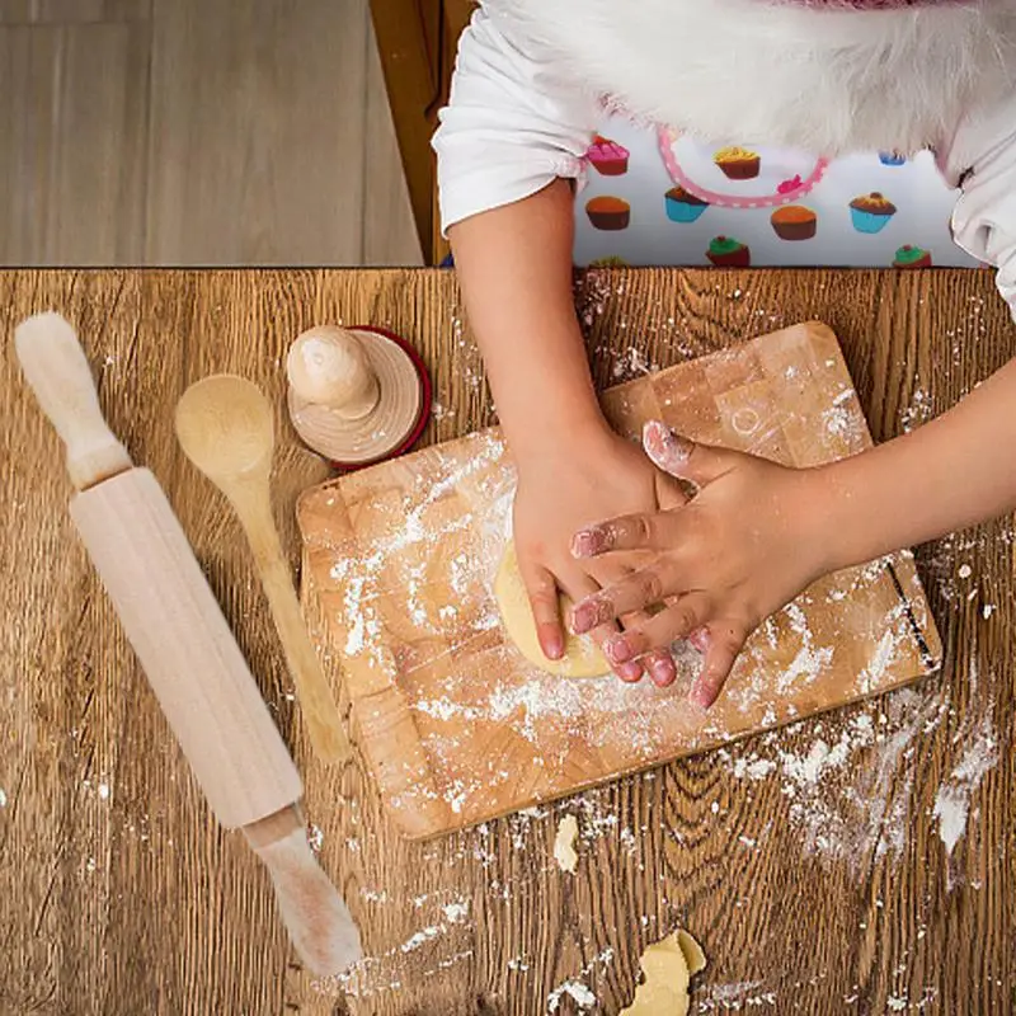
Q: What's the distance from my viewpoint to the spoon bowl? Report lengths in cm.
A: ~93.5cm
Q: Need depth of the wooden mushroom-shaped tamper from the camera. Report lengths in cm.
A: ~89.0cm
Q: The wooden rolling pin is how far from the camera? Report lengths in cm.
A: ~92.0cm
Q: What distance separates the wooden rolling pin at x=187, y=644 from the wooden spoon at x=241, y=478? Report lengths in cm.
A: ~8.8cm
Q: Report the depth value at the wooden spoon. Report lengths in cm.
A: ~93.1cm
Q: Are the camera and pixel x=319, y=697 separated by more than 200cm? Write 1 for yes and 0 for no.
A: 0
